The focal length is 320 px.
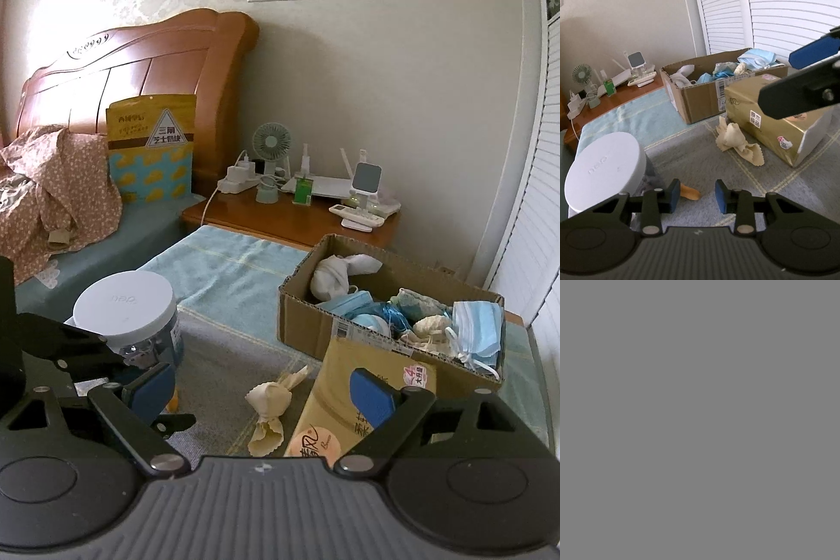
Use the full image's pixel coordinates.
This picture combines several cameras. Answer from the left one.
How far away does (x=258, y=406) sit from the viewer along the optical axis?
23.7cm

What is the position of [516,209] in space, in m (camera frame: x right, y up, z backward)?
(0.643, 0.200, -0.686)

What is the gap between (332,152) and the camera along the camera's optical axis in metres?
0.923

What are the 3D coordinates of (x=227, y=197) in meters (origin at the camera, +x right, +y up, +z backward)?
(-0.142, 0.226, -0.851)

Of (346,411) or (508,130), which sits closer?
(346,411)

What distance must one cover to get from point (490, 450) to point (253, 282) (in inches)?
15.03

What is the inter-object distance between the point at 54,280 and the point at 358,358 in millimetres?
606

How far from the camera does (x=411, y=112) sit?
76.7 centimetres

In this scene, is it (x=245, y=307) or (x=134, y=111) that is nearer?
(x=245, y=307)

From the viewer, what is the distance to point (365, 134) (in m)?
0.858

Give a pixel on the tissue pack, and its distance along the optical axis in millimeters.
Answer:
(330, 413), 194 millimeters

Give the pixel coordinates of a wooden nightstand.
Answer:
[287,224]

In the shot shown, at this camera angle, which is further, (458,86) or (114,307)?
(458,86)

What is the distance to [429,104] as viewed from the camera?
73.3 cm

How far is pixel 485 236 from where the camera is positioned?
814 millimetres

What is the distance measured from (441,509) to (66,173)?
0.915 m

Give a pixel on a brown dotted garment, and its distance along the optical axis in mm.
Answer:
(24, 194), 595 mm

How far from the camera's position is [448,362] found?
0.763 feet

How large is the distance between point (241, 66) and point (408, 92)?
1.738ft

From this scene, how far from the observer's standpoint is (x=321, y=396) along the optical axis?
20.6cm
